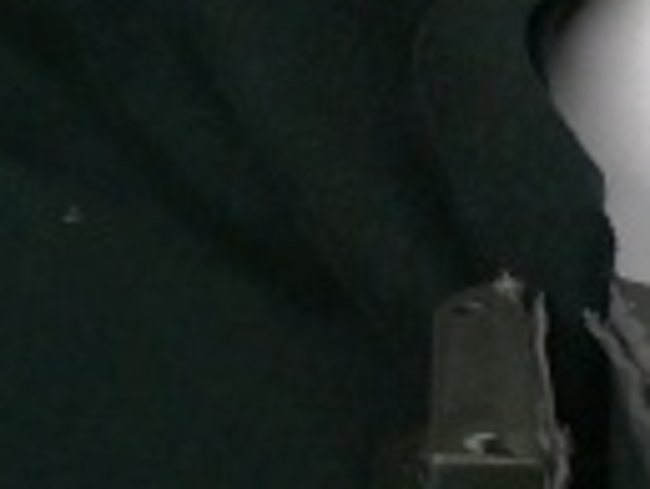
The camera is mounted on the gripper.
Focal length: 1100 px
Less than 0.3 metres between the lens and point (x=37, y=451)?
yes
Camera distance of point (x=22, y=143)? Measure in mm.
264 millimetres
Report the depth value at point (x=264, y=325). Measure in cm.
19.9 centimetres
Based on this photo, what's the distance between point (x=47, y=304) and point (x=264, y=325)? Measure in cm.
5.3 centimetres
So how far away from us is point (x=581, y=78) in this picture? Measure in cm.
20.4 centimetres
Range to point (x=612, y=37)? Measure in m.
0.206 metres
